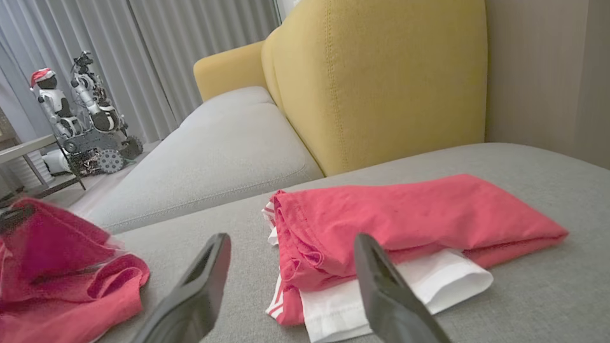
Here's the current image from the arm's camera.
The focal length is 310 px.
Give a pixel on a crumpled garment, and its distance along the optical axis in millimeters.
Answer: (26, 293), 272 mm
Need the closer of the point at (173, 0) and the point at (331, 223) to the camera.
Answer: the point at (331, 223)
